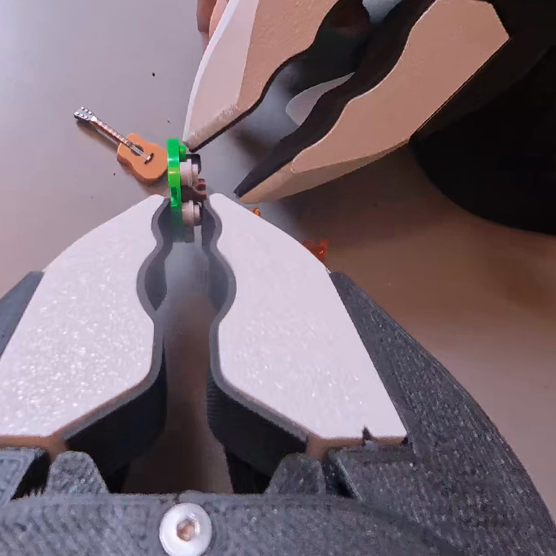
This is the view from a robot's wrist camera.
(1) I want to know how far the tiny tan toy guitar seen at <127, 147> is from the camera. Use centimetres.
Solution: 15.1
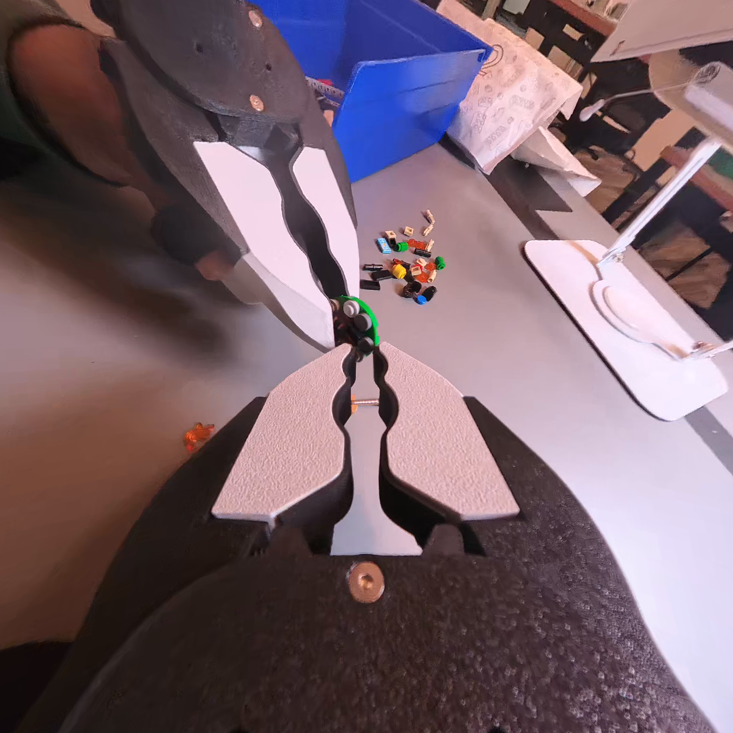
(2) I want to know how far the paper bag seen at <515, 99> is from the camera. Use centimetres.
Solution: 38.3
